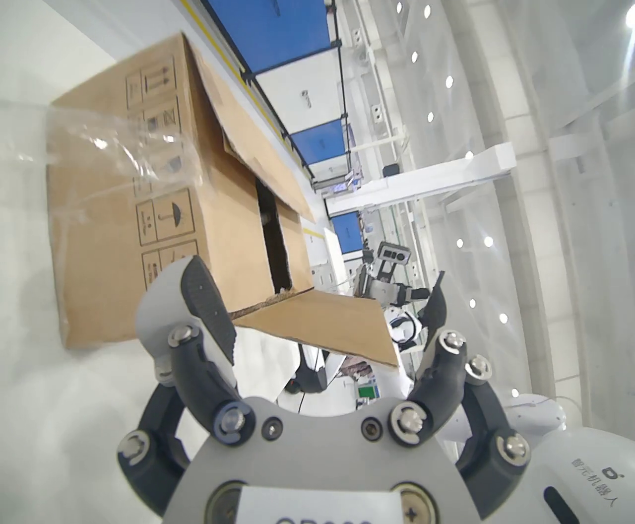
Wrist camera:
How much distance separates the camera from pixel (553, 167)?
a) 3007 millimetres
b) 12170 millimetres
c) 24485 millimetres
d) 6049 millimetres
d)
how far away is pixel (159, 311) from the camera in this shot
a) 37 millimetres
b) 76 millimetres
b)
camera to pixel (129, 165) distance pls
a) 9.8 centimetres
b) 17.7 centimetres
b)
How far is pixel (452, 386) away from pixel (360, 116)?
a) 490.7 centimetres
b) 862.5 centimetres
b)
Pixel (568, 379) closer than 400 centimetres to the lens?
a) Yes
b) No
b)
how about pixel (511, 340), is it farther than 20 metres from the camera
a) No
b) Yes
a)
